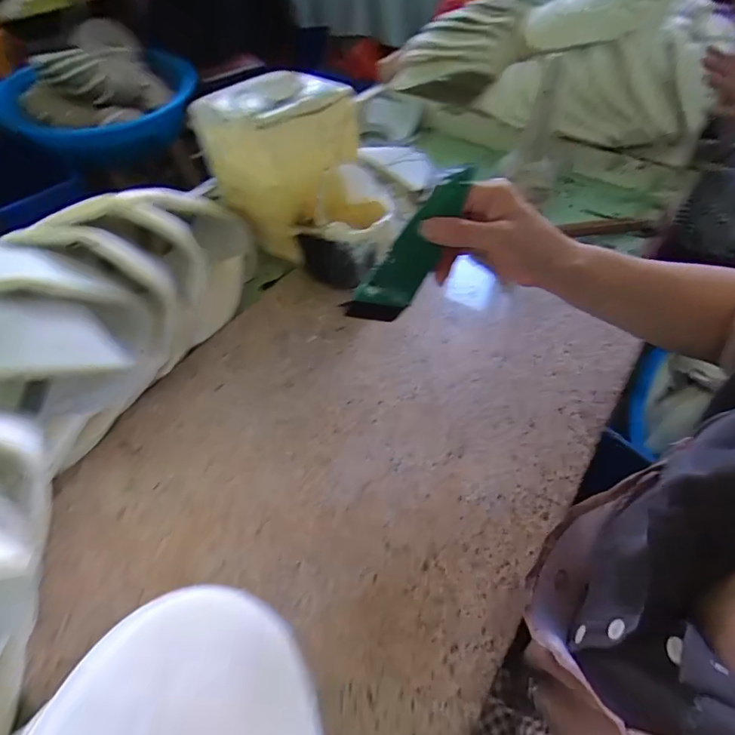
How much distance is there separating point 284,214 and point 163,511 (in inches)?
13.00

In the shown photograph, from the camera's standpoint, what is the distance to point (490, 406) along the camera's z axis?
441 millimetres

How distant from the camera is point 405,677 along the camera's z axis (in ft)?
1.021

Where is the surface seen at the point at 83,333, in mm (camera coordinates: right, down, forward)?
(-253, -31, 408)

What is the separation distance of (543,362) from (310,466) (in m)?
0.260

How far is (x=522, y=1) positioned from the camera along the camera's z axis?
27.74 inches

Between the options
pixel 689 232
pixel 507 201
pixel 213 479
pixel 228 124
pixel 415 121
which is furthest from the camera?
pixel 689 232

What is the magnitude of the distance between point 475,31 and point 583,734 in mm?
857

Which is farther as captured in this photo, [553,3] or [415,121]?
[415,121]

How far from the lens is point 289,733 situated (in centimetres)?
26.9

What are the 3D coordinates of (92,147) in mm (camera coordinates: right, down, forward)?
(-714, -571, 1188)

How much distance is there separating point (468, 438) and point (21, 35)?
167.0 cm

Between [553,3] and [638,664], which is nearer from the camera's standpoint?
[638,664]

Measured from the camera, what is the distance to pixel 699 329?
1.233ft

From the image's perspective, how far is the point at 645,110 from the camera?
27.54 inches

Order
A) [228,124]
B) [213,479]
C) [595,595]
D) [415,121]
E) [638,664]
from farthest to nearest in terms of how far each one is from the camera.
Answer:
[415,121], [228,124], [213,479], [595,595], [638,664]

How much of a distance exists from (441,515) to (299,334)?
0.239 meters

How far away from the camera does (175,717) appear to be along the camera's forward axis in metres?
0.248

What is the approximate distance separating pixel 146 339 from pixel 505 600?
1.274 feet

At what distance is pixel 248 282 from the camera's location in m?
0.591

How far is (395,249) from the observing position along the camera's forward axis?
34.2 cm

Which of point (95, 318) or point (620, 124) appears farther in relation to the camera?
point (620, 124)

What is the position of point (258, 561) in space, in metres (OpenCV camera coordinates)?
(-0.085, 0.152, 0.358)
